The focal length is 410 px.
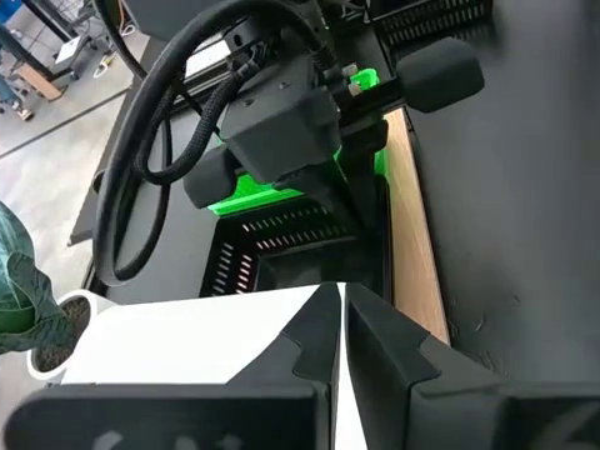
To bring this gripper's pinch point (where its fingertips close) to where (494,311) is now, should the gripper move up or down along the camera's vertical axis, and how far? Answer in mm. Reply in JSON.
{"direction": "down", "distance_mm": 46}

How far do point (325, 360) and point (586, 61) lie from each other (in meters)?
0.454

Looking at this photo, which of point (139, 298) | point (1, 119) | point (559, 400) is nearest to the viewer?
point (559, 400)

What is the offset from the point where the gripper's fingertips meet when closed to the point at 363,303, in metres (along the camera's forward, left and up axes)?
(-0.020, -0.003, 0.003)

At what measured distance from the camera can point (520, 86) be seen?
0.403m

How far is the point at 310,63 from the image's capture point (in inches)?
7.19

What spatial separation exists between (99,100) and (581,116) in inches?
136.94

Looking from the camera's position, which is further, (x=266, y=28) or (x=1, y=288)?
(x=1, y=288)

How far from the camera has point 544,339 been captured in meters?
0.280

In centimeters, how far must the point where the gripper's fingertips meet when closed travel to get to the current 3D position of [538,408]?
7.5

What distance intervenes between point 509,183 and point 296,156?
9.83 inches

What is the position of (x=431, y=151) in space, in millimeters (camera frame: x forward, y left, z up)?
(413, -135, 75)

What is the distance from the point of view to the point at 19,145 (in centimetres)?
350.3

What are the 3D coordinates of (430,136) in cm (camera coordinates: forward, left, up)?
(42.4, -13.7, 9.2)

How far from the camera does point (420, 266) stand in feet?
1.017

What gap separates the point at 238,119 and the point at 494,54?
37.9cm

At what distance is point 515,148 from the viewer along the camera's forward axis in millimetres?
369

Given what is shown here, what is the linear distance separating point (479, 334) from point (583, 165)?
6.61 inches

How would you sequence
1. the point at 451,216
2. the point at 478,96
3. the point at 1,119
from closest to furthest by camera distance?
the point at 451,216
the point at 478,96
the point at 1,119

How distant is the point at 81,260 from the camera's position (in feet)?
6.910

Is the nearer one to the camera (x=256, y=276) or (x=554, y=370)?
(x=554, y=370)

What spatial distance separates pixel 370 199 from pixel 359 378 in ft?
0.606

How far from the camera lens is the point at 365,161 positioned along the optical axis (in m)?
0.245

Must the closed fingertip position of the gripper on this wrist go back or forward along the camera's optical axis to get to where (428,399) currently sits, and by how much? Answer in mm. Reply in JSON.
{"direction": "back", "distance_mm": 58}

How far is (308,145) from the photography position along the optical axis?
183 mm

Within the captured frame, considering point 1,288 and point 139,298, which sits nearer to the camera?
point 1,288

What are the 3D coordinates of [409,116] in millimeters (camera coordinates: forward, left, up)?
(451, -122, 121)
